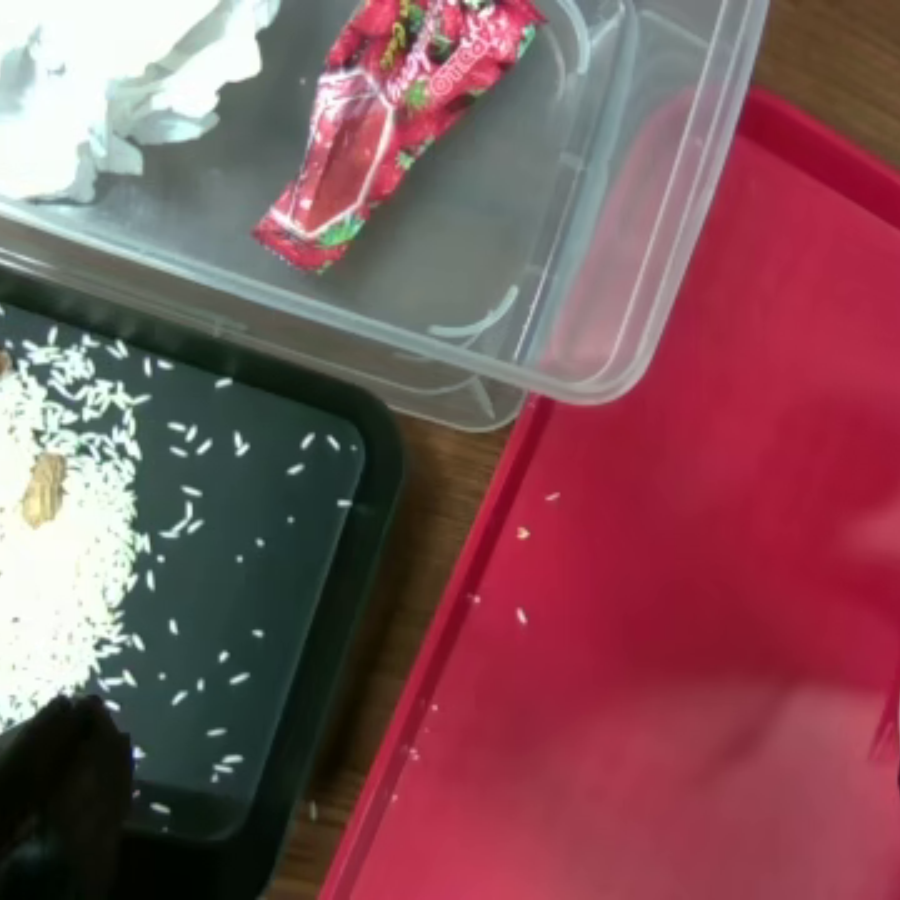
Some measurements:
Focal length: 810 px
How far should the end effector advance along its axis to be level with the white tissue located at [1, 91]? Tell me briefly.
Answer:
About 20.4 cm along the axis.
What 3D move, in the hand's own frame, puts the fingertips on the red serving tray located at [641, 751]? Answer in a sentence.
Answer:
The gripper should go 5.2 cm right, 18.9 cm down and 17.9 cm forward.
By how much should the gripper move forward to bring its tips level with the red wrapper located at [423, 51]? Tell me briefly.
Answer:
Roughly 25.3 cm ahead of the tips.
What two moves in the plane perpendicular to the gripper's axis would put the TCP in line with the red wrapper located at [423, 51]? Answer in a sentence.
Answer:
To center the red wrapper located at [423, 51] on the tool axis, the gripper moves 3.3 cm left and 7.4 cm up.
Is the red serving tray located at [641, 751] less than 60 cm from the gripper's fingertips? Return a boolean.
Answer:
true
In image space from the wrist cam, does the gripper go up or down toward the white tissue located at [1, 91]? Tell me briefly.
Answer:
Up, in the image.
